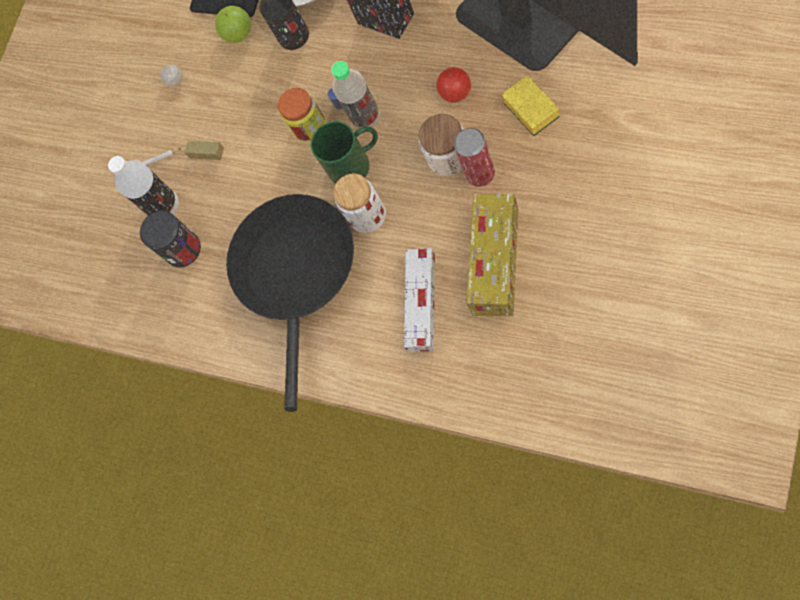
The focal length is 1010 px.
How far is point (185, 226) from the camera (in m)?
1.84
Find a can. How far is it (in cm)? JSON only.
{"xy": [474, 157], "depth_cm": 169.2}
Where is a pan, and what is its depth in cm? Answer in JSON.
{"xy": [290, 266], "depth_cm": 183.8}
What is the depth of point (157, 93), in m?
2.03
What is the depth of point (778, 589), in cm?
221.3
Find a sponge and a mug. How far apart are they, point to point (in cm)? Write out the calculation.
Sponge: pixel (530, 105), depth ≈ 179.6 cm
Mug: pixel (338, 145), depth ≈ 187.1 cm
Gap in the image plane ≈ 35.2 cm
Depth gap = 187.1 - 179.6 = 7.5 cm
Distance = sqrt(gap in the image plane^2 + depth gap^2) = sqrt(35.2^2 + 7.5^2) = 36.0 cm
